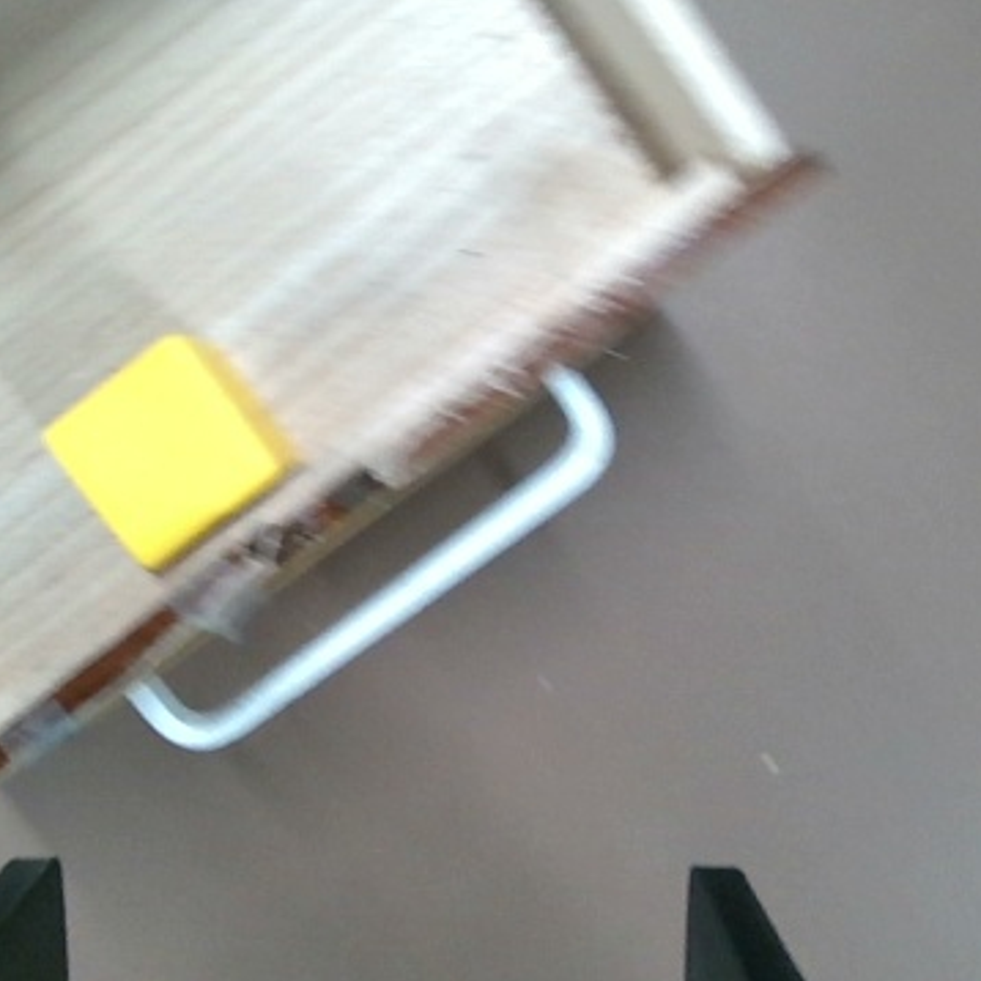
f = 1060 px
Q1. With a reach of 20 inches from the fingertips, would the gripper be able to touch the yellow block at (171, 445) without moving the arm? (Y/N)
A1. Y.

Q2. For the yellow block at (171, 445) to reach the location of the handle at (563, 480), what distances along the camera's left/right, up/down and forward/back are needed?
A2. Right: 4.4 inches; down: 0.4 inches; forward: 0.8 inches.

